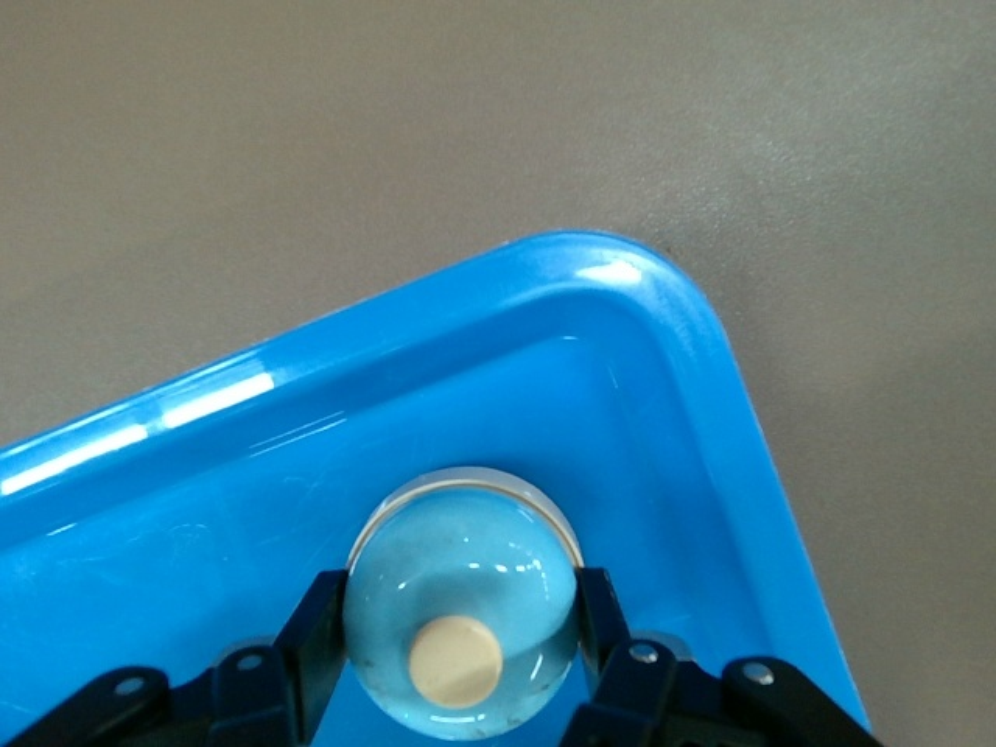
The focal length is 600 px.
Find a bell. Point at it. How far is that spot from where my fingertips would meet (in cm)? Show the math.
Where the fingertips would meet: at (461, 595), depth: about 16.4 cm
Bell: at (467, 562), depth: about 13.3 cm
Forward = object depth - fingertip depth = 13.3 - 16.4 = -3.1 cm
Right of the fingertips: about 0.3 cm
Down from the fingertips: about -1.9 cm
Total distance = sqrt(forward^2 + right^2 + down^2) = sqrt((-3.1)^2 + 0.3^2 + (-1.9)^2) = 3.6 cm
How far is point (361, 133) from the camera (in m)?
0.171
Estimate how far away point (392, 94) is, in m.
0.170
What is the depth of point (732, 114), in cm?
16.4
